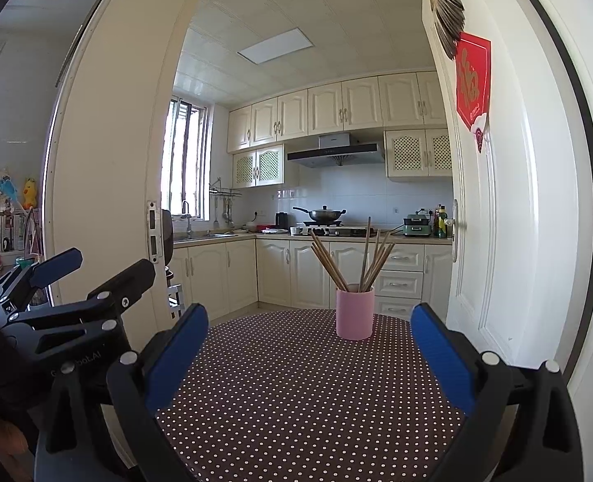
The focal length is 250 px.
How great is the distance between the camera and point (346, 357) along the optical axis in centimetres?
42.3

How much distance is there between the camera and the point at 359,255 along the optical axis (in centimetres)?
198.0

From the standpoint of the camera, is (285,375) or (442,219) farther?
(442,219)

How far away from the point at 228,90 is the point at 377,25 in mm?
1632

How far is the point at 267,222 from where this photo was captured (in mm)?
2978

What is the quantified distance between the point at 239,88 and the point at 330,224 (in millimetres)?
1672

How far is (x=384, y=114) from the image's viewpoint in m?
1.880

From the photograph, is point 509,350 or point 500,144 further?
point 500,144

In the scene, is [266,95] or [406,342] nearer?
[406,342]

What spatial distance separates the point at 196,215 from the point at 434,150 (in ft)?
7.814

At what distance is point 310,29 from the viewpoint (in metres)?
1.298

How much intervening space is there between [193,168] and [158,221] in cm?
226.7

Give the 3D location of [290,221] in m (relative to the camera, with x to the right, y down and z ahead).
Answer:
(-0.070, -0.213, 2.802)

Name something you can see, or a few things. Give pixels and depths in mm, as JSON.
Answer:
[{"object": "table", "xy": [309, 396], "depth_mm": 316}]

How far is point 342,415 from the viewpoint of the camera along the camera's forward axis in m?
0.271

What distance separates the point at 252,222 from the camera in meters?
3.103

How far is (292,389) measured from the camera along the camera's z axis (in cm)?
33.2

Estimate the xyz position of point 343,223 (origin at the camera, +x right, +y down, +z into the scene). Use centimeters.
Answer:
(46.4, -17.1, 250.5)
